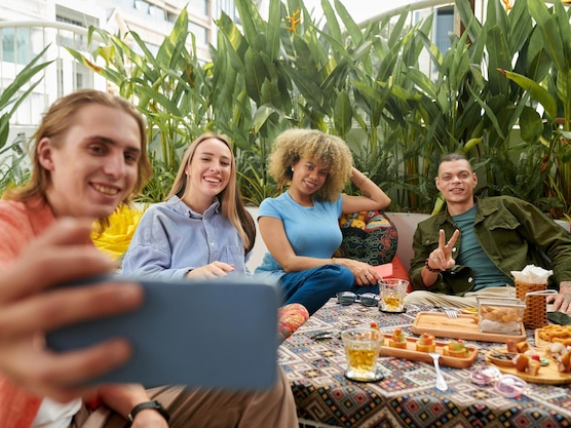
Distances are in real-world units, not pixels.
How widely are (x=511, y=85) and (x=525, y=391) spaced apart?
244 cm

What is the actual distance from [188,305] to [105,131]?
1.48 ft

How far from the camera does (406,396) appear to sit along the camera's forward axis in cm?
121

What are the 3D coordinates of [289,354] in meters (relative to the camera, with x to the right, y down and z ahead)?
(0.01, 0.36, 1.47)

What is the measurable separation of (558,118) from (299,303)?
1802 millimetres

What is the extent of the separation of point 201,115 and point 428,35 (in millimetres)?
1542

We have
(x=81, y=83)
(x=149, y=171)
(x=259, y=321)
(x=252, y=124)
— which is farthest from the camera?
(x=81, y=83)

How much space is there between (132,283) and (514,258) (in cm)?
266

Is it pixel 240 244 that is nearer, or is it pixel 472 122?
pixel 240 244

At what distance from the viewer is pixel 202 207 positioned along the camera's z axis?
217 cm

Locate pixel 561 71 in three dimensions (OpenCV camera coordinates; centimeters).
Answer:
(145, -75, 305)

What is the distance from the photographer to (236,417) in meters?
1.32

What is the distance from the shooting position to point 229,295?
0.42 metres

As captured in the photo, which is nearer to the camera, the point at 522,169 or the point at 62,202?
the point at 62,202

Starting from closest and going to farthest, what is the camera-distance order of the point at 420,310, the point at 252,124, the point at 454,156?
the point at 420,310, the point at 454,156, the point at 252,124

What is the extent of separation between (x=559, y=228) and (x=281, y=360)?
1.94m

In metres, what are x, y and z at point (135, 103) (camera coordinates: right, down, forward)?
(-1.14, -0.84, 4.42)

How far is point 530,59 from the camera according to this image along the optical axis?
3182 millimetres

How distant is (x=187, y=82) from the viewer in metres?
3.87

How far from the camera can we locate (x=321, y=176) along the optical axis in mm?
2844

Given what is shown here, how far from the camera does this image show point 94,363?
39 centimetres

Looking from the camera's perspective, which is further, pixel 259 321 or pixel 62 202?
pixel 62 202

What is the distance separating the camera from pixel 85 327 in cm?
40
